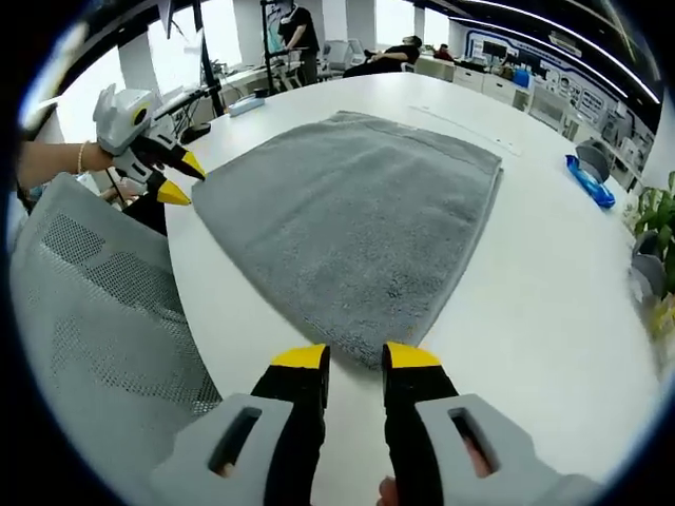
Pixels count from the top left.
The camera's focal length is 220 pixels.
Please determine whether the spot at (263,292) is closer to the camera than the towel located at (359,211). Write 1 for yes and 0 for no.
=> 1
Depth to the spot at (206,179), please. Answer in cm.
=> 29.4 cm
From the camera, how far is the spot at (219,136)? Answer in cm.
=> 41.9 cm
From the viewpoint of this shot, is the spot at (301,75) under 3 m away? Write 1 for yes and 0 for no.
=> 1
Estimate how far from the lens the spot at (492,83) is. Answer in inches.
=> 62.3 in
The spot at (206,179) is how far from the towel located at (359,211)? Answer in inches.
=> 10.2 in
